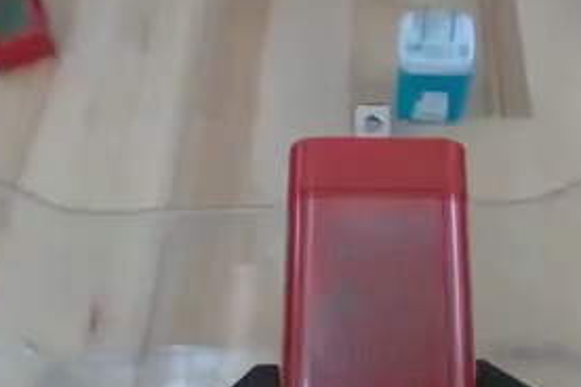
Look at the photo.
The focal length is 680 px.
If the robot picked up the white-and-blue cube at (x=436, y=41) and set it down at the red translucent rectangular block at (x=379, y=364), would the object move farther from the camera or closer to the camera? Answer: Closer.
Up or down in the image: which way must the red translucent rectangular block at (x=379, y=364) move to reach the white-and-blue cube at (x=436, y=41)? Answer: Up.
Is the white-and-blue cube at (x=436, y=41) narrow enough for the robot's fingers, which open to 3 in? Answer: Yes.
